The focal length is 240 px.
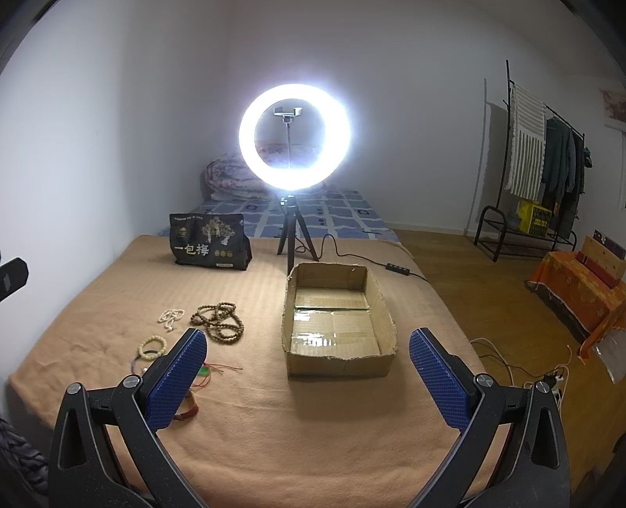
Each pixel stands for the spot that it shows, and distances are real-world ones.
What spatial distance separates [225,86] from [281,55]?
1.561 ft

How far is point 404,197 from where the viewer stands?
5.971 ft

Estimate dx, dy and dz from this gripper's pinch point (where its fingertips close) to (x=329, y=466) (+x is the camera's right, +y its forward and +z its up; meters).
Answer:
(0.025, 0.083, -0.215)

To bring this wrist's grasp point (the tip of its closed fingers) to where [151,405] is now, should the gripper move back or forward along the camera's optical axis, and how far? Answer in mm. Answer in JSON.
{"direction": "back", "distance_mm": 73}

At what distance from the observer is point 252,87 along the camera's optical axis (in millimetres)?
1399

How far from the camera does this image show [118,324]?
0.388m

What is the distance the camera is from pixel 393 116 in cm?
150.9

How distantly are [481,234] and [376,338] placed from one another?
7.121 ft

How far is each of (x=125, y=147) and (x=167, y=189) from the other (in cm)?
34.8

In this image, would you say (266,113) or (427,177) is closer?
(266,113)

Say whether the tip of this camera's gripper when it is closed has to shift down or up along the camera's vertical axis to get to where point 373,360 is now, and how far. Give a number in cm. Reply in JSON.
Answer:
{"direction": "down", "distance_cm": 10.4}

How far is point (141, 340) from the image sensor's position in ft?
1.204

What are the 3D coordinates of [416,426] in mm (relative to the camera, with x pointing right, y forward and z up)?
(152, 253, -234)

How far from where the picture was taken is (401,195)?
1.813m

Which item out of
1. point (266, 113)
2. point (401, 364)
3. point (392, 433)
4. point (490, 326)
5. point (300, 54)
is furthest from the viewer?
point (300, 54)

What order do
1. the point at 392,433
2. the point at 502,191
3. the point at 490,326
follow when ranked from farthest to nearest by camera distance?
the point at 502,191
the point at 490,326
the point at 392,433

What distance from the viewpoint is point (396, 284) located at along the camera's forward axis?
23.24 inches

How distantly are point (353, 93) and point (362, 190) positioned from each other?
2.556ft

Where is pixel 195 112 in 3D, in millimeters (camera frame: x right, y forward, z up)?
(-620, 1040, 816)

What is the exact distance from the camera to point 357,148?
164.4 centimetres

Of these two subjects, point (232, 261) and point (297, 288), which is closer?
point (297, 288)

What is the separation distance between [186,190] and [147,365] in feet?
3.412

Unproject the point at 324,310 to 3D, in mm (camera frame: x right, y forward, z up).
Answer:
(33, 480, -101)

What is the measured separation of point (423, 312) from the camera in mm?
487

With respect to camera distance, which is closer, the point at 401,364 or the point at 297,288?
the point at 401,364

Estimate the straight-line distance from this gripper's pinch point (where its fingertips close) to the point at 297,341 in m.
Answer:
0.293

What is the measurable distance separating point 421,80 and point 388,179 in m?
0.906
